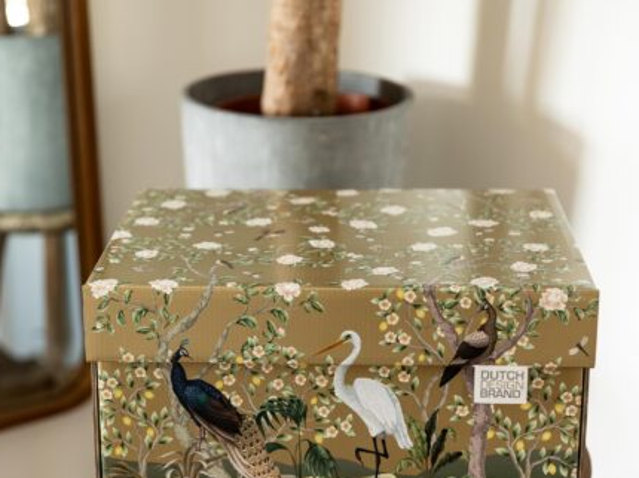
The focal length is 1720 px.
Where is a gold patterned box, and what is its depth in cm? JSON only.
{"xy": [342, 359], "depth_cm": 130.1}
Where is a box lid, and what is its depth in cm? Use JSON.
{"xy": [342, 275], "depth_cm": 131.5}
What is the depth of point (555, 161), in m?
1.635
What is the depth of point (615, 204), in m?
1.564
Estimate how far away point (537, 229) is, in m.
1.405
